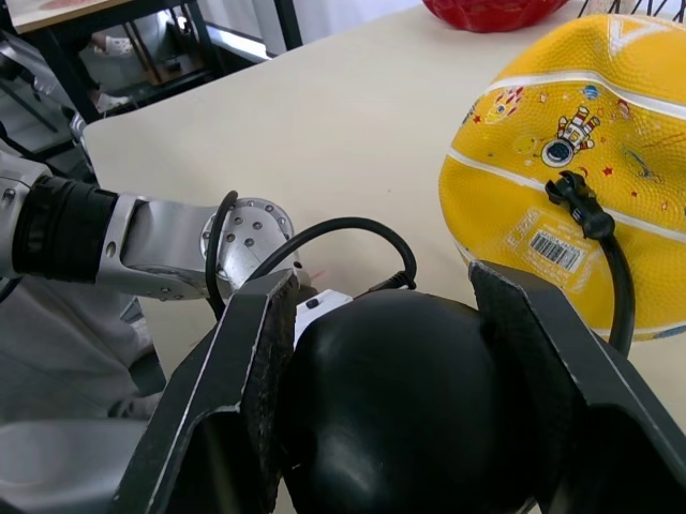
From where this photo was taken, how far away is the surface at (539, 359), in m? 0.067 metres
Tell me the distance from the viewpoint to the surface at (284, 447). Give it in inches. 2.9 inches
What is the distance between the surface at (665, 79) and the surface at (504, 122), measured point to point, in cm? 7.9 centimetres
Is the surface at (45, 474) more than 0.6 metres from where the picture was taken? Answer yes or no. no
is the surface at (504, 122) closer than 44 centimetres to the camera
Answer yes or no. yes
